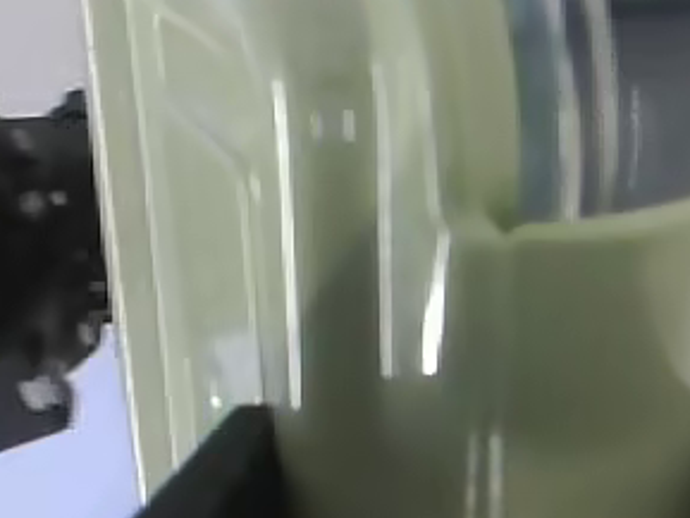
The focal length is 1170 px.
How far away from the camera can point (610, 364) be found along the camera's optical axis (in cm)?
8.6

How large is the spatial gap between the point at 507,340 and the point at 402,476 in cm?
1.6

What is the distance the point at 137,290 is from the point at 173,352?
0.010 metres

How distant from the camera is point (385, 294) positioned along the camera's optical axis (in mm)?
90

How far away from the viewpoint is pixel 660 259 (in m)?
0.084

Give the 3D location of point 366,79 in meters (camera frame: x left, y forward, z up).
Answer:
(-0.002, 0.087, 0.013)

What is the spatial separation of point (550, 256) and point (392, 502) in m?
0.026

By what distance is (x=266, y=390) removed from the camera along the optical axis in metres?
0.114

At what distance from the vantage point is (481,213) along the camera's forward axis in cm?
8.4

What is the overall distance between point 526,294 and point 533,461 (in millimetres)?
14

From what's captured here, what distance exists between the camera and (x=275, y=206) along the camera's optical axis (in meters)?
0.096

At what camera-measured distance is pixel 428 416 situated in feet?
0.294

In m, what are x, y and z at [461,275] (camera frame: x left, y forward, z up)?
(-0.008, 0.084, -0.001)

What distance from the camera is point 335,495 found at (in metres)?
0.101

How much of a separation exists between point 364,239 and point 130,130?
0.066 metres

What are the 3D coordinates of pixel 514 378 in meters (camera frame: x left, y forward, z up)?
(-0.012, 0.085, -0.009)

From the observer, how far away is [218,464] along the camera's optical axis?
0.340 ft

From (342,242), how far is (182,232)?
5.1cm
